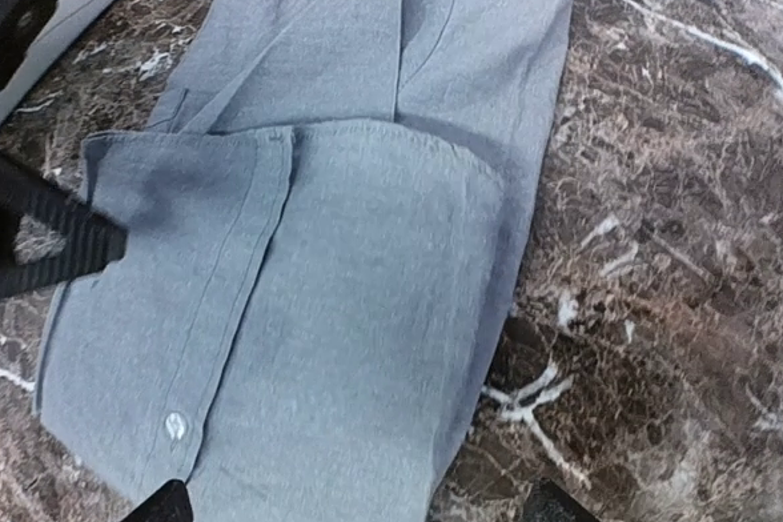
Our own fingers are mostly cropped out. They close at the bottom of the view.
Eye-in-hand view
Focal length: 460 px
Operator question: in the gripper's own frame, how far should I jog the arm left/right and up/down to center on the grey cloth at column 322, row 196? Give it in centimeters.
Shift 1.6 centimeters to the left and 3.5 centimeters up.
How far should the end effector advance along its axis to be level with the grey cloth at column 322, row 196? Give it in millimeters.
Approx. 128 millimeters.
